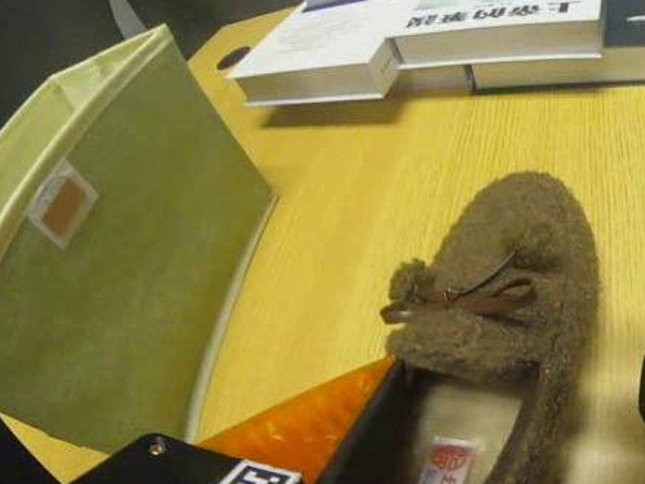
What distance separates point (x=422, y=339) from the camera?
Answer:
15.7 cm
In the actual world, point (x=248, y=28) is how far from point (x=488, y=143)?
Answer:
58.1 cm
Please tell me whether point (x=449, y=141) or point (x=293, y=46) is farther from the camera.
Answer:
point (x=293, y=46)
